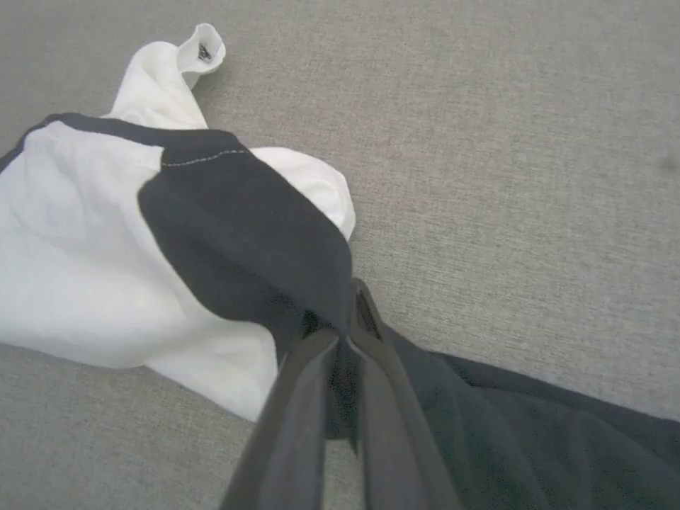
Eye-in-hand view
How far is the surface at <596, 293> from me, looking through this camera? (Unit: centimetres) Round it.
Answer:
16
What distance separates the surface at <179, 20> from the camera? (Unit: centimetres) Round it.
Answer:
26
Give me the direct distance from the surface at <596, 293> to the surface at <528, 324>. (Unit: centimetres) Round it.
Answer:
3
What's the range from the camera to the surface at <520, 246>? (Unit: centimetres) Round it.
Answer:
17
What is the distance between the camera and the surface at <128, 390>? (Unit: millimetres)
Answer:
174
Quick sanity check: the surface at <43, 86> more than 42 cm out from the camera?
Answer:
nope
